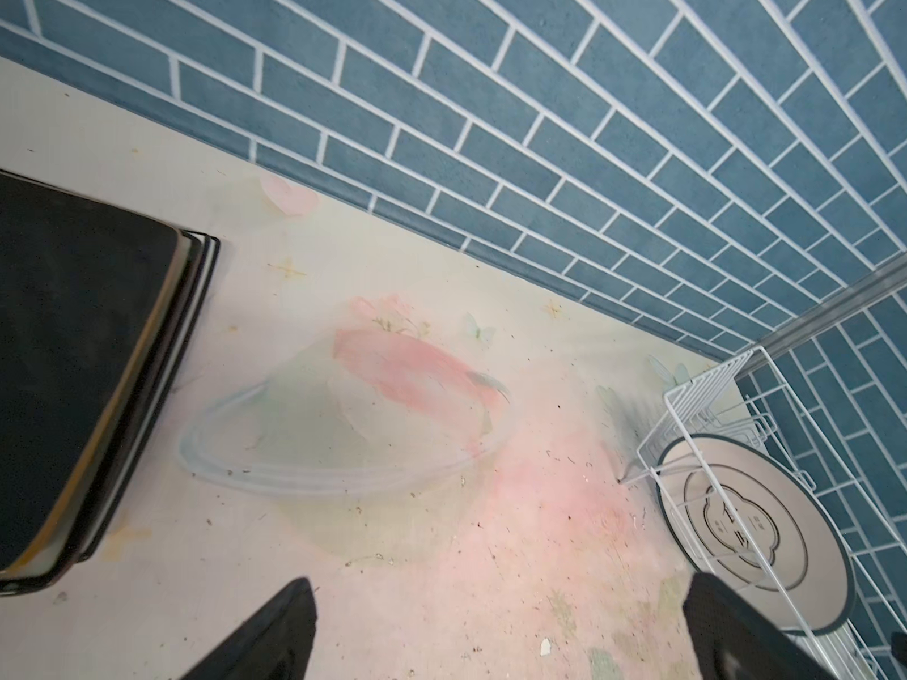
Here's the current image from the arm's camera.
distance left right from fingers to the round plate located at (754, 523)? right: 239 mm
Forward distance along the gripper's axis, fingertips to the round plate located at (754, 523)? 191 mm
